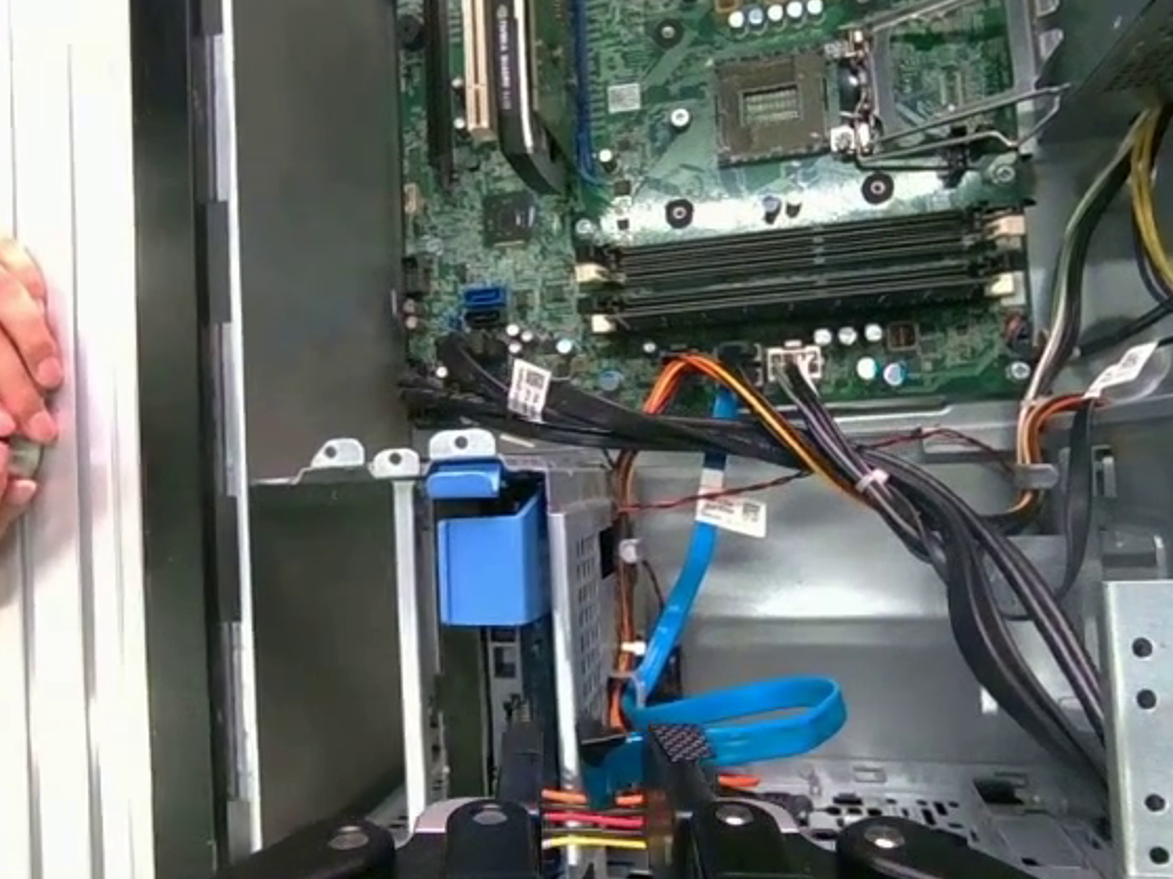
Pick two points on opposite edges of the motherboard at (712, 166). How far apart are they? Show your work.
True size ≈ 24.8 cm
Opposite edges: (403, 166), (1027, 166)
Size in the image = 1027 - 403 = 624 px
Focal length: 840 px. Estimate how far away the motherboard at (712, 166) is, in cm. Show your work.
Depth = focal length · true size / size in the image = 840 · 24.8 / 624 = 33.4 cm
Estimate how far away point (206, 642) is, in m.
0.206
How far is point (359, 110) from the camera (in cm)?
33.0
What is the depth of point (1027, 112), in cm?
29.2
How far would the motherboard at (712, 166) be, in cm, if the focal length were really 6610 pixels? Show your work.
Depth = focal length · true size / size in the image = 6610 · 24.8 / 624 = 262.7 cm
